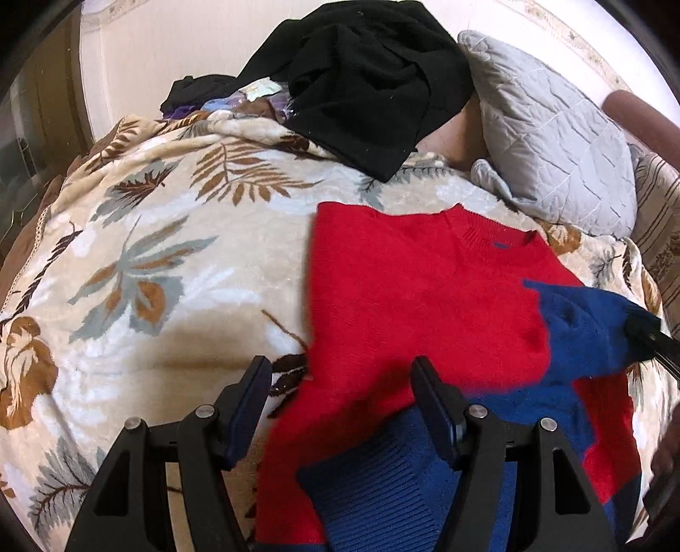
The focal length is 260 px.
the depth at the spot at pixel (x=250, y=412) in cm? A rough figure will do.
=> 8 centimetres.
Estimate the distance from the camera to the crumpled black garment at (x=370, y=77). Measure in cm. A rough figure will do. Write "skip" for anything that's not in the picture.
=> 29 centimetres.
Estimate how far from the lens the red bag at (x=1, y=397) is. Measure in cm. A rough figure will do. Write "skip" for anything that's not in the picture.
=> skip
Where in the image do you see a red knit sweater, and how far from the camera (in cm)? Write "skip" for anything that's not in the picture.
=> (x=417, y=306), 17 centimetres
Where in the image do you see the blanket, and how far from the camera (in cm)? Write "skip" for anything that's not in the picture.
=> (x=170, y=263), 18 centimetres
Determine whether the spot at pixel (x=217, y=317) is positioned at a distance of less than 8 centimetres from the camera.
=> No.
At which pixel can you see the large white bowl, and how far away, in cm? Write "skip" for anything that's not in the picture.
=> skip
